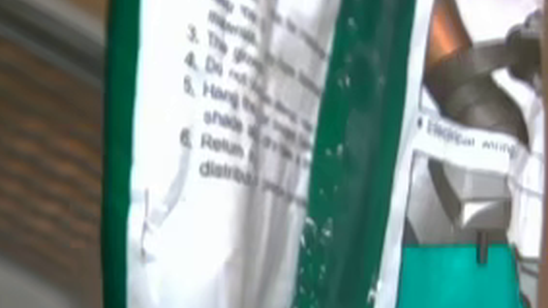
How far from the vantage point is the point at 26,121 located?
0.424m

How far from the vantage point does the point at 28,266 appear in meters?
0.502

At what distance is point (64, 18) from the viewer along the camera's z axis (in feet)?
1.235

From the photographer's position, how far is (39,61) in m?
0.391

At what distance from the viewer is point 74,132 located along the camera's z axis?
417 millimetres

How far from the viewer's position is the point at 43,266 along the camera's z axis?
1.628 feet

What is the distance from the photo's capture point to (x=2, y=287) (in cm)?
50.5

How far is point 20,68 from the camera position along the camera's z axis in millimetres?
399

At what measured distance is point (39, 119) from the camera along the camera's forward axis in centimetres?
41.9
